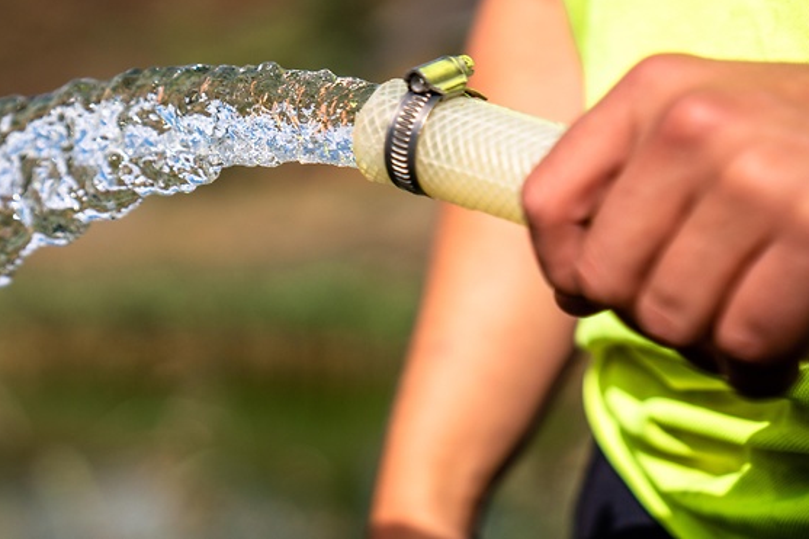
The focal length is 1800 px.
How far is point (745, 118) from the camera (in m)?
0.46
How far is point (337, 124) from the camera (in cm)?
58.8
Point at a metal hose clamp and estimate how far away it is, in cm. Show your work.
Position in the image: (419, 111)
Opposite edges: (391, 182), (450, 57)
Apparent size = √((450 - 391)² + (182 - 57)²) = 138 px
Physical size ≈ 4.2 cm
Distance from the camera = focal length × physical size / apparent size = 1800 × 4.2 / 138 = 54.8 cm
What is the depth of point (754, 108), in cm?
46.2
